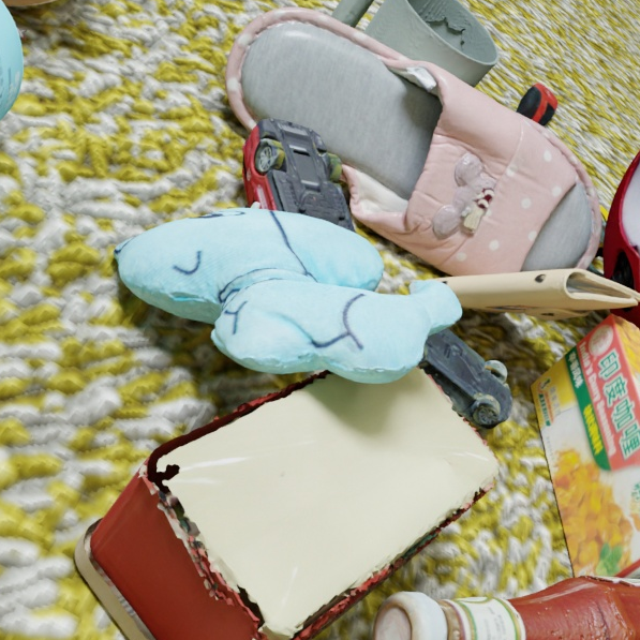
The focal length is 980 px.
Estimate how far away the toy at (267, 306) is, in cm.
44.1
